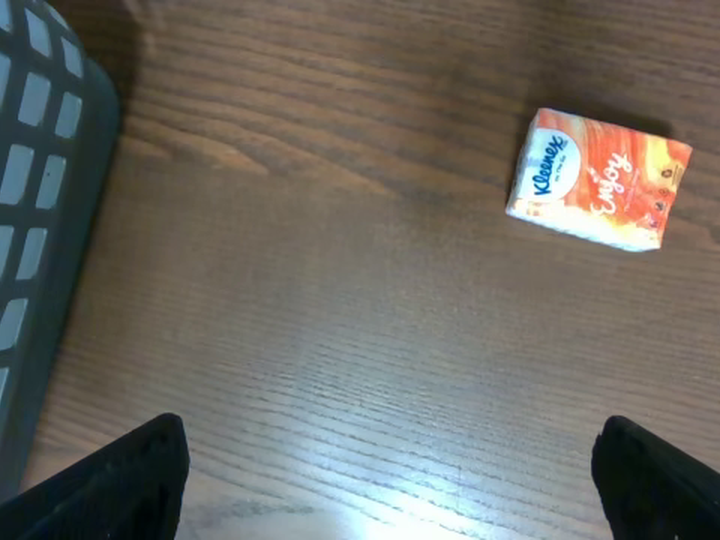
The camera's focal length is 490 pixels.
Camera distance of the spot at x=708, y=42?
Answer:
0.245m
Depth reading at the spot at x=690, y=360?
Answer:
0.246m
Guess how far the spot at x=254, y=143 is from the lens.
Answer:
0.285m
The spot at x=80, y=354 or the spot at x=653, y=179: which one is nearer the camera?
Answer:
the spot at x=653, y=179
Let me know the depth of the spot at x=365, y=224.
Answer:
0.275m
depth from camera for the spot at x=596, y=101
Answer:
0.254m
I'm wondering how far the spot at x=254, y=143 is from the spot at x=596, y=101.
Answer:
0.191m
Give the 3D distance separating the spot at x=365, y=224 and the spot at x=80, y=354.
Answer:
0.191m
